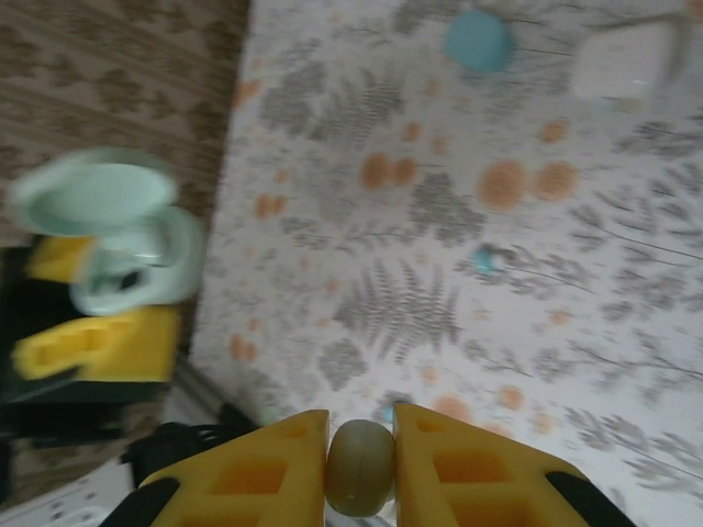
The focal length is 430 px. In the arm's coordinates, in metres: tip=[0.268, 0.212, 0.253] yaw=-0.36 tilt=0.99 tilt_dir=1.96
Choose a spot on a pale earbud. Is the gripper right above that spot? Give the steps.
Pale earbud: at (360, 472)
Spot straight below the gripper: (360, 426)
Offset right in the image ~ 0.008 m
Offset up in the image ~ -0.007 m
Image right, in the arm's axes = (cos(yaw), sin(yaw)) = (cos(-0.36), sin(-0.36)) = (0.936, -0.352)
Image up, in the arm's axes = (-sin(yaw), cos(yaw)) = (0.352, 0.936)
Move = offset right * image right + offset up * image up = 0.008 * (0.936, -0.352) + (-0.007) * (0.352, 0.936) = (0.005, -0.009) m
Target = tip + move = (0.268, 0.212) + (0.005, -0.009) = (0.273, 0.203) m
Distance to move = sqrt(0.005**2 + (-0.009)**2) = 0.010 m
Lined up (within 0.02 m)? 0.010 < 0.02, so yes
